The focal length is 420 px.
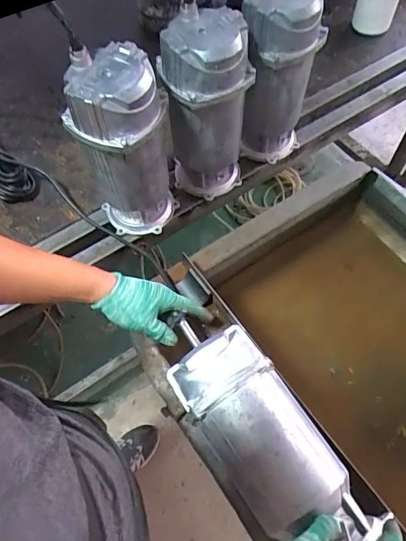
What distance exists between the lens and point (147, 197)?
670mm

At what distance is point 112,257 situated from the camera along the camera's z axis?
0.782 metres

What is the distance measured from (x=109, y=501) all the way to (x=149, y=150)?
1.458 feet

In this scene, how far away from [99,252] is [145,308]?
243mm

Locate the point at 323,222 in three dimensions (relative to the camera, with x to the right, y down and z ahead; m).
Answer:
(0.250, -0.100, 0.882)

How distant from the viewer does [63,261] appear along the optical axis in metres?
0.550

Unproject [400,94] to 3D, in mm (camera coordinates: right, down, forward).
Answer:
(458, -408, 985)

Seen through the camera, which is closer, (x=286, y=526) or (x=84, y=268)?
(x=286, y=526)

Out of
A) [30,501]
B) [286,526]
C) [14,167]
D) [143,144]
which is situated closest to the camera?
[30,501]

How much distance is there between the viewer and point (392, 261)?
0.907 metres

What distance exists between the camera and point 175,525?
1240 millimetres

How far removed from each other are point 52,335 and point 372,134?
1.699 m

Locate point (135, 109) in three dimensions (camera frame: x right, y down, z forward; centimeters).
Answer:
(-8.6, -20.7, 54.6)

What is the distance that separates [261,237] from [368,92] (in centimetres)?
47.1

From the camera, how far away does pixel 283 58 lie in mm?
654

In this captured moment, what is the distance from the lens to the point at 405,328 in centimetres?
90.6

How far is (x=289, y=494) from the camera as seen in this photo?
472 millimetres

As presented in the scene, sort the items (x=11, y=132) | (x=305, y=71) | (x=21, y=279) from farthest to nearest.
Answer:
(x=11, y=132) > (x=305, y=71) > (x=21, y=279)

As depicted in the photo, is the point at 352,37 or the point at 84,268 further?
the point at 352,37

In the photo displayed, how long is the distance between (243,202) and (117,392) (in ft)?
2.951

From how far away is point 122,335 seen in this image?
1.543 m

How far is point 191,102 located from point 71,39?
7.00 inches

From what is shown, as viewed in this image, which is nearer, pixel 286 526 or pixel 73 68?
pixel 286 526
